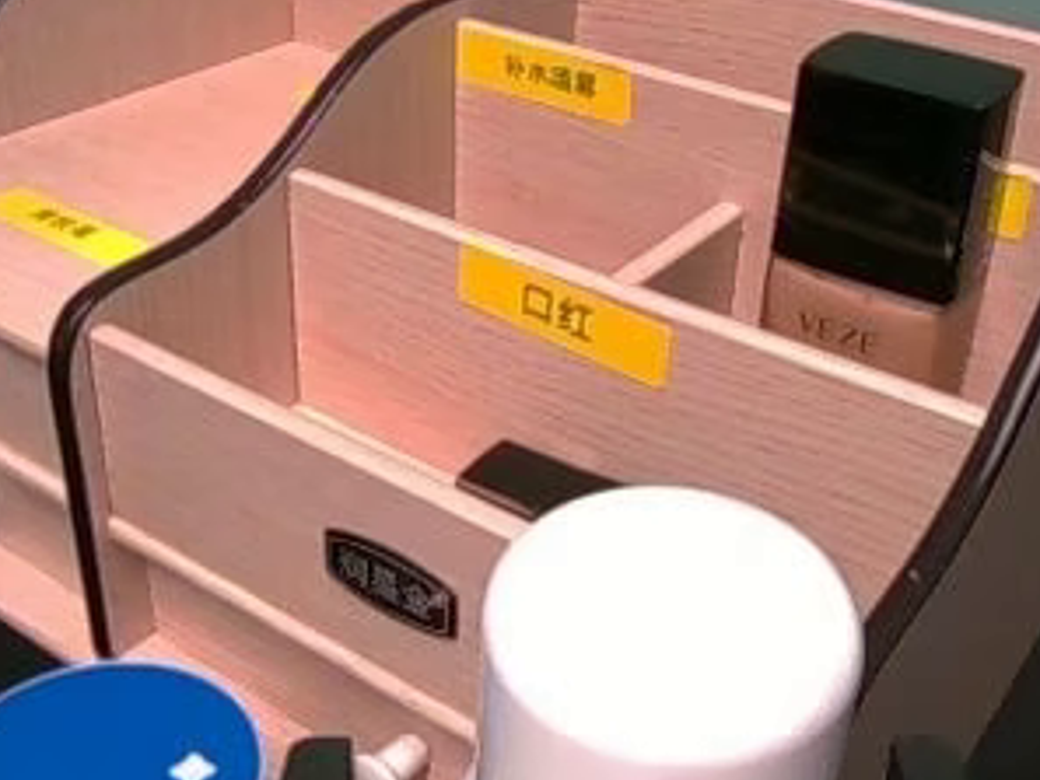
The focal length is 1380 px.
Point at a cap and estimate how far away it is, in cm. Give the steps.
Location: (674, 638)
Edge pixels: (483, 697), (850, 716)
Apparent span = sqrt((850 - 483)**2 + (716 - 697)**2) = 367 px
True span ~ 3.2 cm
Distance = focal length * true span / apparent span = 1380 * 3.2 / 367 = 12.0 cm
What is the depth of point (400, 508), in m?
0.233
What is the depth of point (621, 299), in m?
0.260
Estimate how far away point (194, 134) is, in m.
0.374
